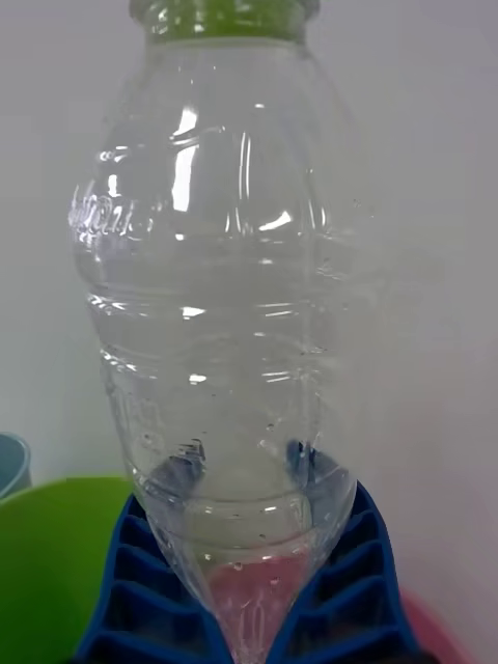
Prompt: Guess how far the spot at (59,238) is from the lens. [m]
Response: About 0.41 m

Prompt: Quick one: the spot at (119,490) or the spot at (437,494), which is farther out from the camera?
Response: The spot at (437,494)

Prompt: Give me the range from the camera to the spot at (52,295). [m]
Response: About 0.43 m

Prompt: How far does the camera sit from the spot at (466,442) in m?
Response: About 0.39 m

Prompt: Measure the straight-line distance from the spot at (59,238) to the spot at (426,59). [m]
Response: About 0.37 m

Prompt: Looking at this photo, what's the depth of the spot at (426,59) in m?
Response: About 0.33 m

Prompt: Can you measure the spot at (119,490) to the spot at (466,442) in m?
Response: About 0.32 m

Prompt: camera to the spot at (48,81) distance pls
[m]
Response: About 0.38 m

